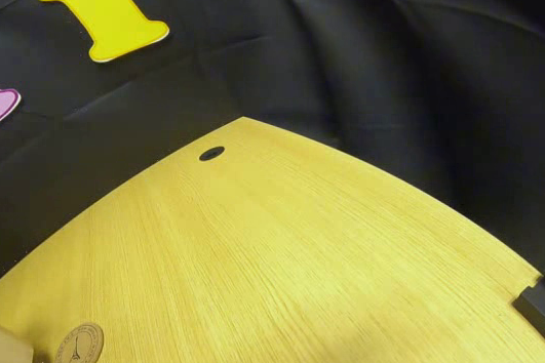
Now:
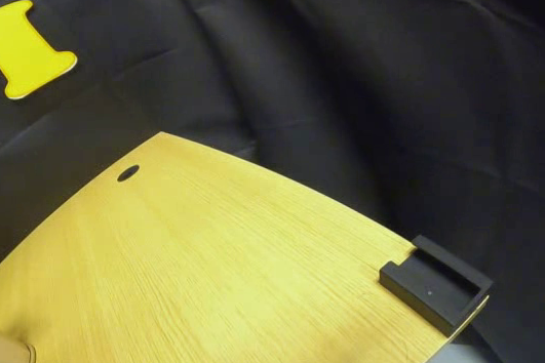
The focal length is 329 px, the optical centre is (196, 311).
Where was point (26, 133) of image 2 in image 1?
[105, 99]
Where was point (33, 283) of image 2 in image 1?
[99, 257]
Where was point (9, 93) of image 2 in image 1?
[94, 55]
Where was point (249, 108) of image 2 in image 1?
[340, 105]
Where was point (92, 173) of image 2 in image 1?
[168, 150]
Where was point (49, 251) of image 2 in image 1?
[119, 225]
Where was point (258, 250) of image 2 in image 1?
[387, 253]
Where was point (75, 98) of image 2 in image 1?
[160, 70]
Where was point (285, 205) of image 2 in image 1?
[411, 210]
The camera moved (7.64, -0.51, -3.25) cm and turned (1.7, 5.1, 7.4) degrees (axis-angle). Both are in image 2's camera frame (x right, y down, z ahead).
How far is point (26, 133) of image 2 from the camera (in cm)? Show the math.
Same point in image 1: (105, 99)
Lens distortion: too large to triangulate
Depth ≈ 54.7 cm
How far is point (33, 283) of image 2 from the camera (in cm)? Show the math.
Same point in image 1: (99, 257)
Lens distortion: too large to triangulate
Depth ≈ 53.8 cm
